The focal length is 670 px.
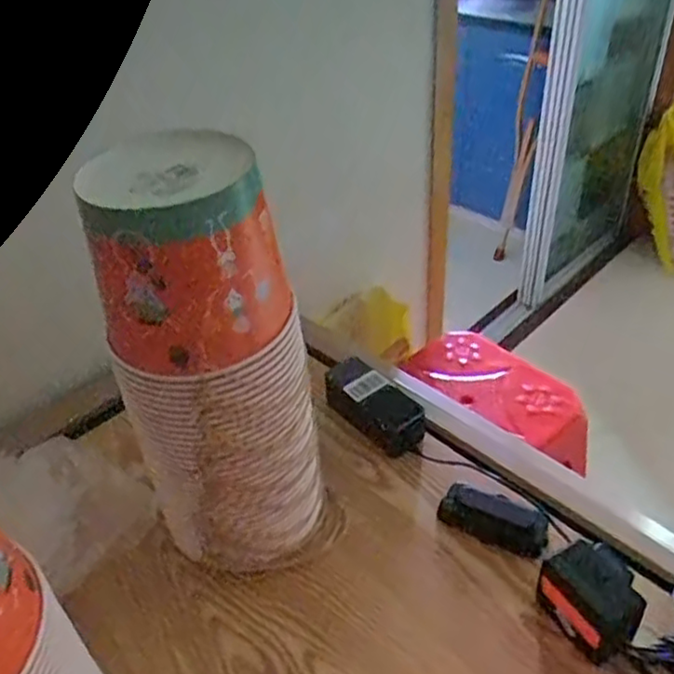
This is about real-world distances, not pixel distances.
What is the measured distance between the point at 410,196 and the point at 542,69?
91.1 cm

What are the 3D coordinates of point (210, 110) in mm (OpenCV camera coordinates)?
(-301, -541, 1602)

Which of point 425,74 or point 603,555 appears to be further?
point 425,74

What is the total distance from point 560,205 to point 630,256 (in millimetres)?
335

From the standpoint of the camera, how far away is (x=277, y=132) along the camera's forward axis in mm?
1587

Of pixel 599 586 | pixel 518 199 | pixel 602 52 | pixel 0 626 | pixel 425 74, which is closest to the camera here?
pixel 0 626

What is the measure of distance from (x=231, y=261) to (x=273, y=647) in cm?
36.3

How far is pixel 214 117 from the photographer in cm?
161.7

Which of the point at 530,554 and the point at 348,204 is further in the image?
the point at 348,204

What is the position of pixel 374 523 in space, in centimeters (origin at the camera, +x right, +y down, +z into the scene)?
(4.0, 19.9, 71.5)

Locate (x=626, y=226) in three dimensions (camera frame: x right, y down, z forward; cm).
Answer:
(93.7, -35.7, 217.1)

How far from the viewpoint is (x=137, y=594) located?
0.648 metres

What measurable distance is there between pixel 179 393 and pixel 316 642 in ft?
0.907

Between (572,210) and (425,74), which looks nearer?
(425,74)

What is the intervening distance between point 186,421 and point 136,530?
222 millimetres

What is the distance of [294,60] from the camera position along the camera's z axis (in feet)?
4.660

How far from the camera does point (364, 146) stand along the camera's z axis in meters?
1.496

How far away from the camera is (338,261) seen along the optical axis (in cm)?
178.6

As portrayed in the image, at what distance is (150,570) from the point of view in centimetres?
66.4

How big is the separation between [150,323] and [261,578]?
12.36 inches

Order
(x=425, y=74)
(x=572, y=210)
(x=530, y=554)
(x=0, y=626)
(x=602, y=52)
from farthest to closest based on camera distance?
(x=572, y=210) → (x=602, y=52) → (x=425, y=74) → (x=530, y=554) → (x=0, y=626)

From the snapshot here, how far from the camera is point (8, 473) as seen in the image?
0.705 meters

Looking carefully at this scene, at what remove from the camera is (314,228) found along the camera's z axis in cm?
173.9
